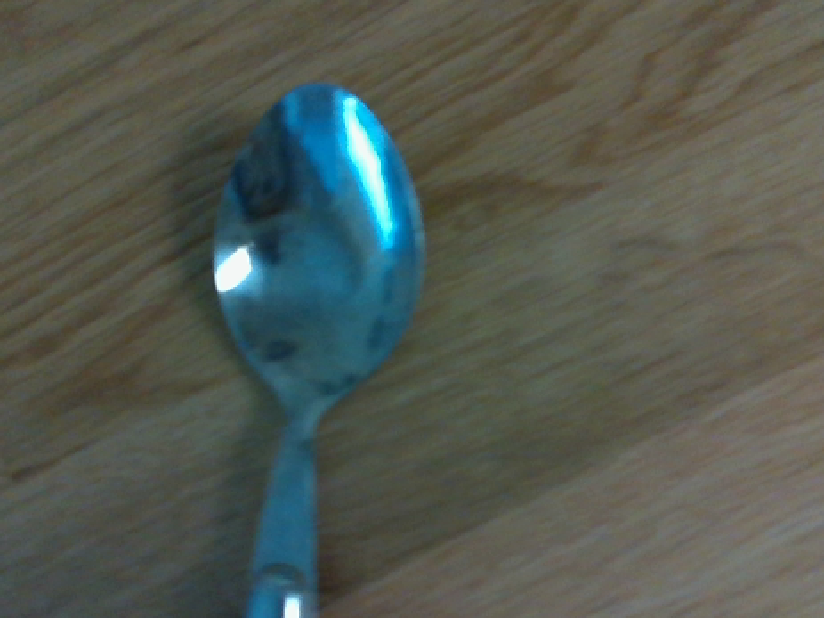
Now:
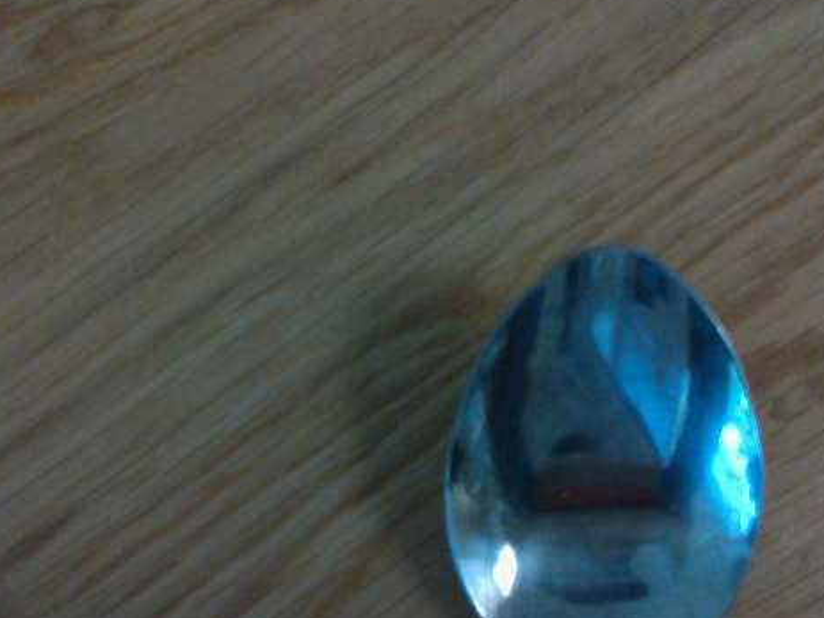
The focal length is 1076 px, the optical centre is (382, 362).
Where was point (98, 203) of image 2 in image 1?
[21, 53]
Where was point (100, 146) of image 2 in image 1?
[27, 15]
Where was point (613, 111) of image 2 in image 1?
[378, 16]
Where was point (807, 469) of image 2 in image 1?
[470, 262]
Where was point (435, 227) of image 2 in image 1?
[246, 85]
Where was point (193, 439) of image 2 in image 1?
[64, 212]
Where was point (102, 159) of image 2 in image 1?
[27, 24]
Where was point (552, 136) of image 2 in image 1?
[334, 30]
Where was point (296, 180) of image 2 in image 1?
[156, 47]
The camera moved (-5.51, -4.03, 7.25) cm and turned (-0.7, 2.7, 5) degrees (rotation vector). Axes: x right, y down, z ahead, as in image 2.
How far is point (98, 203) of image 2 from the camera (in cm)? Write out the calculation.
Same point in image 1: (21, 53)
Lens distortion: small
Without the rotation = (21, 53) rotated by (0.7, -2.7, -5) degrees = (-65, 69)
Shift in x = -65 − 98 = -163 px
Pixels from centre = -65 − 382 = -447 px
Depth = (focal length × move right − pixels from centre × move ahead) / shift = (1076 × (-5.51) − (-447) × 7.25) / (-163) = (-5928.76 − (-3240.75)) / (-163) = -2688.01 / (-163) = 16.5 cm
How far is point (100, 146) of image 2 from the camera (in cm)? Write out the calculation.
Same point in image 1: (27, 15)
Lens distortion: small
Without the rotation = (27, 15) rotated by (0.7, -2.7, -5) degrees = (-62, 29)
Shift in x = -62 − 100 = -162 px
Pixels from centre = -62 − 382 = -444 px
Depth = (focal length × move right − pixels from centre × move ahead) / shift = (1076 × (-5.51) − (-444) × 7.25) / (-162) = (-5928.76 − (-3219)) / (-162) = -2709.76 / (-162) = 16.7 cm
